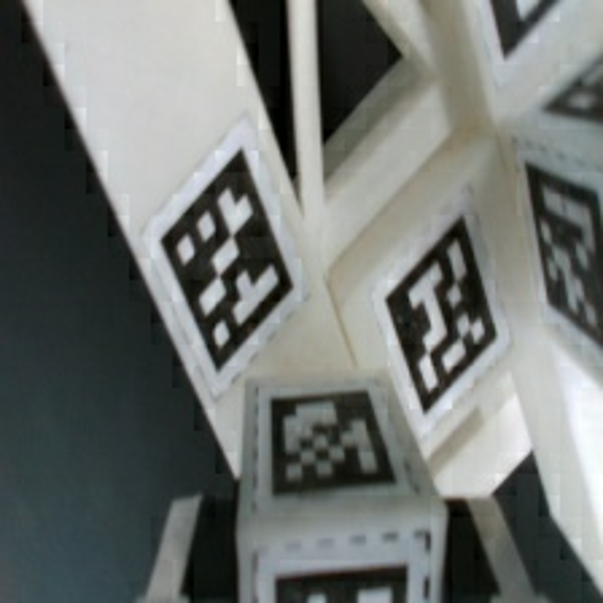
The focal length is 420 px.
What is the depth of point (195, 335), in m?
0.090
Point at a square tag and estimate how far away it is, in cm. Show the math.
Pixel: (222, 249)
Edges: (165, 280), (289, 237)
Size in the image = sqrt((289 - 165)^2 + (280 - 237)^2) = 131 px
Physical size: about 2.6 cm
Depth = focal length * physical size / size in the image = 420 * 2.6 / 131 = 8.3 cm
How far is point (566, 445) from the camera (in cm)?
11.2
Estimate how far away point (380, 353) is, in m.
0.097
